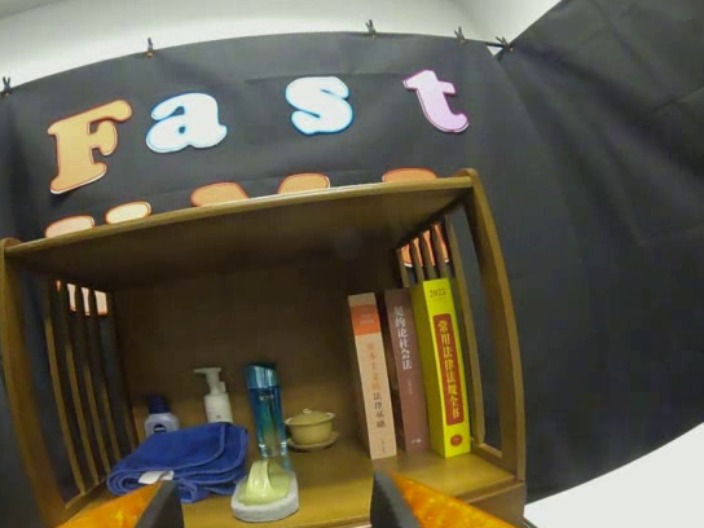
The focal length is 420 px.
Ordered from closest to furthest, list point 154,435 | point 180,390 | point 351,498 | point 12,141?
point 351,498, point 154,435, point 180,390, point 12,141

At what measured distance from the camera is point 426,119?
137.7cm

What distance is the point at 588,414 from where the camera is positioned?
45.71 inches

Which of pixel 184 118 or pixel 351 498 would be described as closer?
pixel 351 498

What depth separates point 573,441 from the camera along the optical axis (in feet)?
3.718

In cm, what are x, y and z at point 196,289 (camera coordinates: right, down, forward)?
(-29.3, 5.1, 76.2)

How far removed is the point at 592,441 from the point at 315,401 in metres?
1.043

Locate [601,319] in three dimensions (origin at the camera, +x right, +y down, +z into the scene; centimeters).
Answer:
(85.3, 17.4, 124.5)

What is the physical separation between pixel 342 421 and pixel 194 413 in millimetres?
281

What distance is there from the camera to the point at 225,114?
1.249 metres

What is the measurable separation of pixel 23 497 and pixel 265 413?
815 mm

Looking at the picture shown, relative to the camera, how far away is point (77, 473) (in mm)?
410

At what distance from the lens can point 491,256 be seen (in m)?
0.482

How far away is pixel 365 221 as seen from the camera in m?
0.590

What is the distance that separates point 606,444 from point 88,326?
1.553 metres

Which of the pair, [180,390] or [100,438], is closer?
[100,438]

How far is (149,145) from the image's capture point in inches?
45.82

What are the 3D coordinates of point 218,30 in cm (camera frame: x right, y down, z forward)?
(-49.9, -118.3, 150.4)

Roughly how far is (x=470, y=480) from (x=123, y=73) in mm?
1704

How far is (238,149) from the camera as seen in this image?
120.9cm

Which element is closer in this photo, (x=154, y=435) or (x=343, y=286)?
(x=154, y=435)

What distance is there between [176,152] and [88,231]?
0.866 metres

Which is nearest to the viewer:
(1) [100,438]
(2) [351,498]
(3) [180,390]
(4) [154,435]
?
(2) [351,498]
